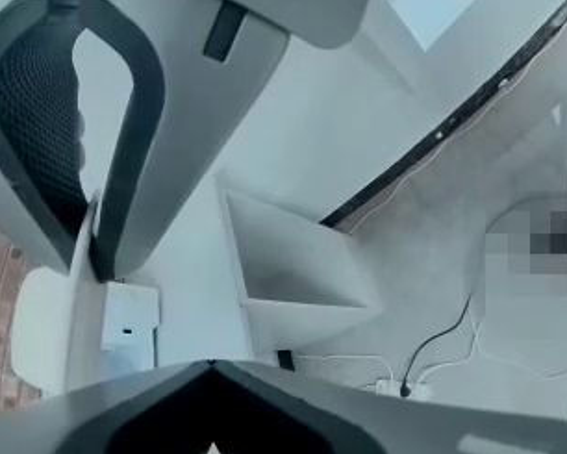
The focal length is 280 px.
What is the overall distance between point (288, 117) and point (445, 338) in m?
0.815

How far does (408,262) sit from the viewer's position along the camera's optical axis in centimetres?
98.1

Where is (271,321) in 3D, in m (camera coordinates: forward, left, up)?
(0.708, 0.026, -0.245)

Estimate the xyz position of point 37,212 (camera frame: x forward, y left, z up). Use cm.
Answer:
(7.5, 8.6, 0.6)

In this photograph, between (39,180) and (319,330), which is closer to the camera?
(39,180)

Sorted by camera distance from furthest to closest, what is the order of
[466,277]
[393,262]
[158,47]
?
[393,262] > [466,277] > [158,47]

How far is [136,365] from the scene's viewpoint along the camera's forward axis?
0.556m

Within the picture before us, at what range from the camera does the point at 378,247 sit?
1.066 meters

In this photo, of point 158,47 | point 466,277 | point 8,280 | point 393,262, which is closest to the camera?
point 158,47

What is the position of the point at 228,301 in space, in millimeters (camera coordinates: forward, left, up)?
(467, 92, -129)

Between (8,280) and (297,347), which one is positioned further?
(297,347)

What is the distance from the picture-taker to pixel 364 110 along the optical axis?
2.563 feet

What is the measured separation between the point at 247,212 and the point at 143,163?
2.259ft

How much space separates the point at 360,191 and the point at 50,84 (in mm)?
1092

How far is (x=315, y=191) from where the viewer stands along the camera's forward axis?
3.291 ft

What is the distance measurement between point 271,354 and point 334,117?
3.074 ft

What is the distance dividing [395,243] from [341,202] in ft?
0.826

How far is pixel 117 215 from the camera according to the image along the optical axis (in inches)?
3.55

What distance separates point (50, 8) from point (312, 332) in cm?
103.3

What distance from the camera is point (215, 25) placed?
0.227ft

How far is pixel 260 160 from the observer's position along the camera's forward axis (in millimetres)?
801

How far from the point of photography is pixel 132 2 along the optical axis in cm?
5.7

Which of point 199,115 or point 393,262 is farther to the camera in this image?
point 393,262
